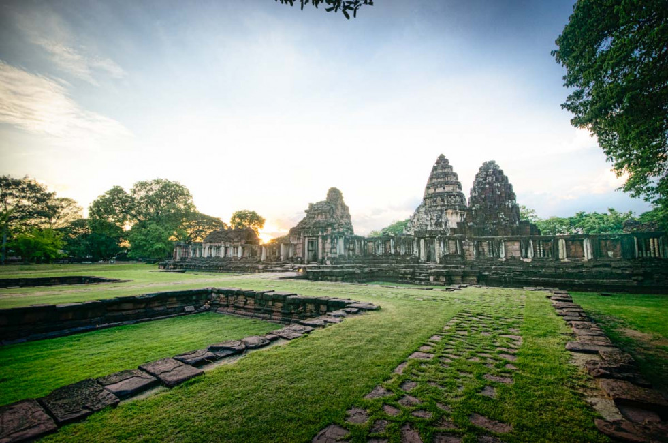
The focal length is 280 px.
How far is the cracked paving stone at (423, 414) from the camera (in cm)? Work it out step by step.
Edge pixels: (411, 412), (432, 416)
Physical size ≈ 16.8 cm
Size in pixels = sqrt((432 - 411)^2 + (416 - 412)^2) = 21 px
Distance = focal length * physical size / size in pixels = 280 * 16.8 / 21 = 224.0 cm
